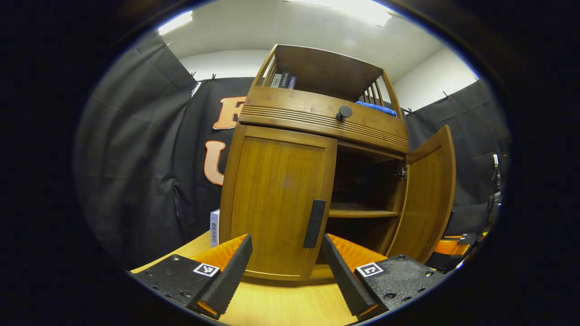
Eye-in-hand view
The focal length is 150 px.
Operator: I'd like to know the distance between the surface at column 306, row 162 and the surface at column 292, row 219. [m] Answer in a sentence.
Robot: The actual distance between the surface at column 306, row 162 and the surface at column 292, row 219 is close to 0.152 metres.
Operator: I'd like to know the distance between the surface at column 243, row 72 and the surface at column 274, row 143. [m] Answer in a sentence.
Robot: The actual distance between the surface at column 243, row 72 and the surface at column 274, row 143 is close to 1.233 metres.
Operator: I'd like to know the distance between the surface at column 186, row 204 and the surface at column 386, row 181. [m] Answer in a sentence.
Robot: The actual distance between the surface at column 186, row 204 and the surface at column 386, row 181 is close to 1.204 metres.
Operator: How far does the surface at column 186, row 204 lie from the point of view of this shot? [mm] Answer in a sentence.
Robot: From the viewpoint of this photo, the surface at column 186, row 204 is 840 millimetres away.
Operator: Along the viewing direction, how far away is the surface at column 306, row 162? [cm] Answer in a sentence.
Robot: The depth of the surface at column 306, row 162 is 32.5 centimetres.
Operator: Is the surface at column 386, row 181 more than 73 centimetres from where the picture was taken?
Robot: No.
